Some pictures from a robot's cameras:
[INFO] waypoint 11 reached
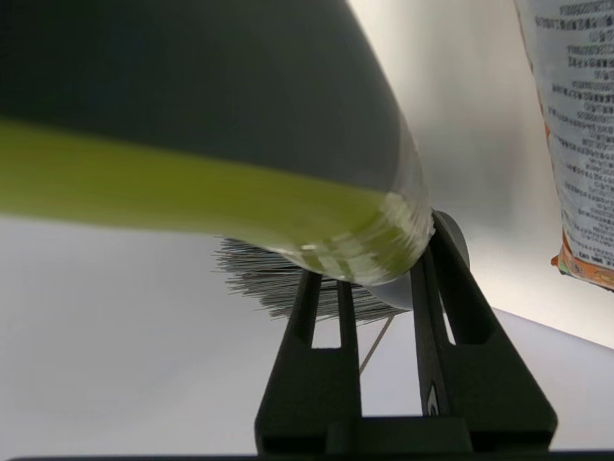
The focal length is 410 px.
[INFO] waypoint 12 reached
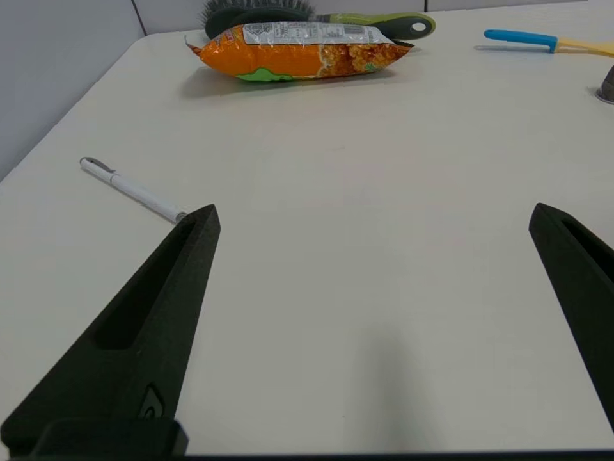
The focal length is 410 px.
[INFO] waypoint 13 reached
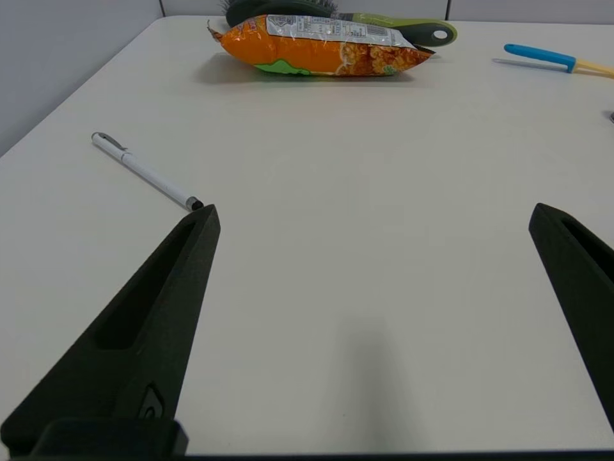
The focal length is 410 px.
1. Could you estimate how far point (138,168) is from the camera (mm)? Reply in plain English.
It's roughly 315 mm from the lens.
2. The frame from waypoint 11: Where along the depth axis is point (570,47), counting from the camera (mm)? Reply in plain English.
I'd say 86 mm.
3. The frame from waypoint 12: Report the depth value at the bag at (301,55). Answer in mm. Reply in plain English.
398 mm from the camera.
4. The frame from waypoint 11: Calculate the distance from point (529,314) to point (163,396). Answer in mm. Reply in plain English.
330 mm
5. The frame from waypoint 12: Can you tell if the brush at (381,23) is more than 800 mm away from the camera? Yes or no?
no
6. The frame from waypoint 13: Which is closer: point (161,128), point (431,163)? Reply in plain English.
It's point (431,163).
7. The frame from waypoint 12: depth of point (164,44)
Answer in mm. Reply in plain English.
Its depth is about 595 mm.
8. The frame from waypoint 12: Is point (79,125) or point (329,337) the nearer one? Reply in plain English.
Pretty sure it's point (329,337).
